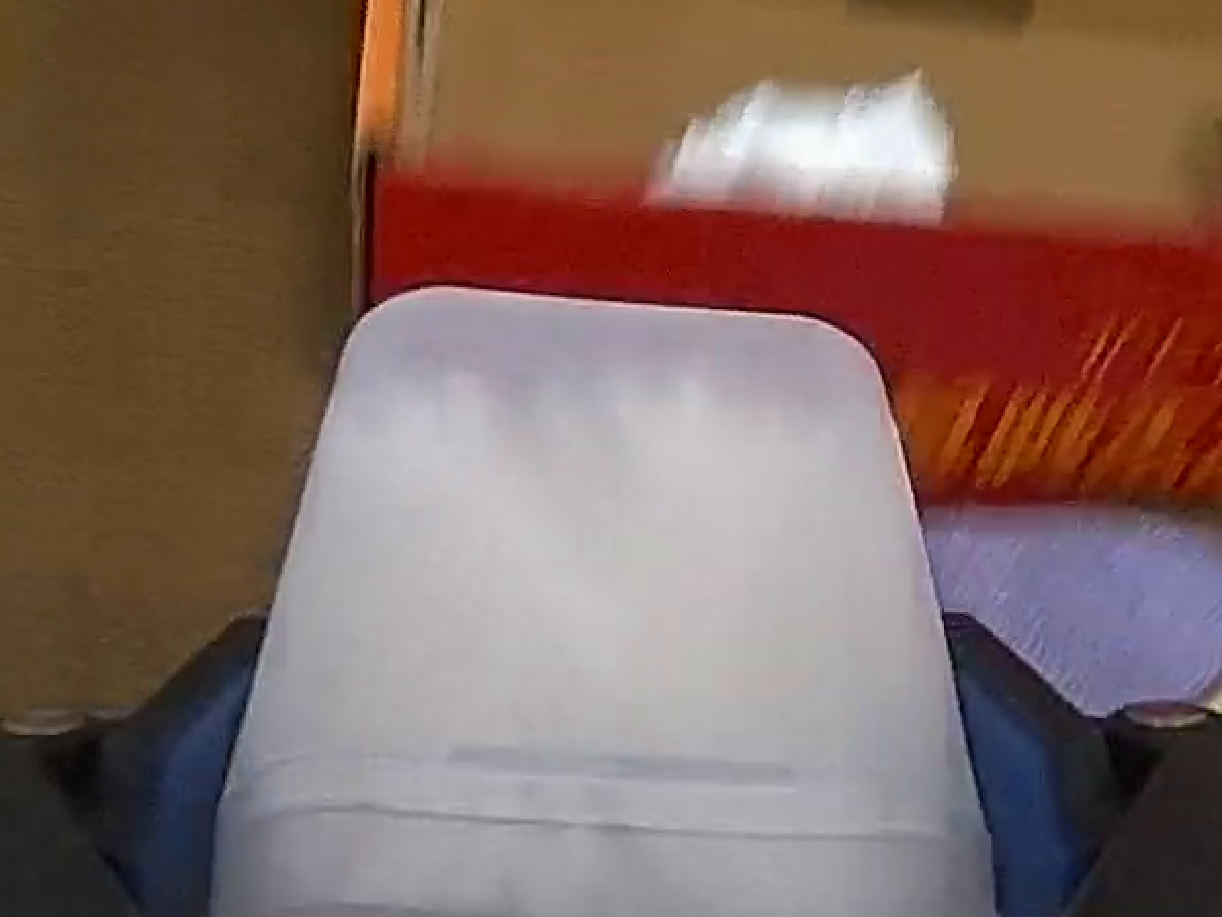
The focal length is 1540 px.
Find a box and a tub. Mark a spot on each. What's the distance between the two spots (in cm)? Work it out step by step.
Box: at (1028, 316), depth ~ 23.6 cm
Tub: at (598, 664), depth ~ 12.2 cm
Offset in the image plane ~ 7.1 cm
Depth offset = 23.6 - 12.2 = 11.4 cm
Straight-line distance = sqrt(offset in the image plane**2 + depth offset**2) = sqrt(7.1**2 + 11.4**2) = 13.4 cm
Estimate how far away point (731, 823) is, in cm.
10.9
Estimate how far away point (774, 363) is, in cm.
15.8
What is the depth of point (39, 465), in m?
0.257
